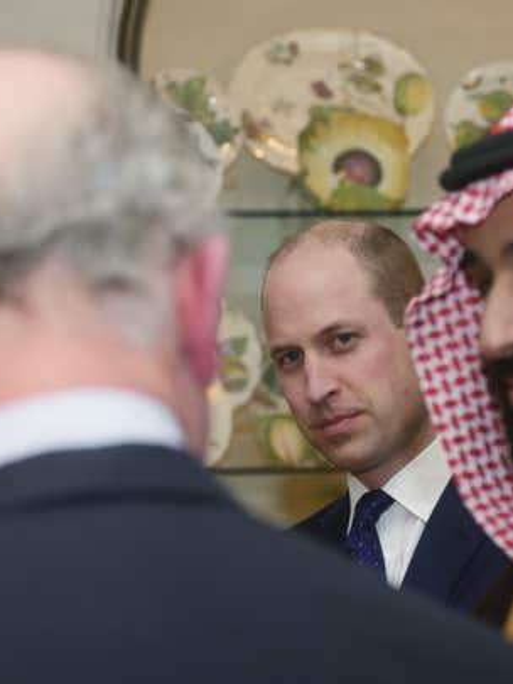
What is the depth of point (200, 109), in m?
3.514
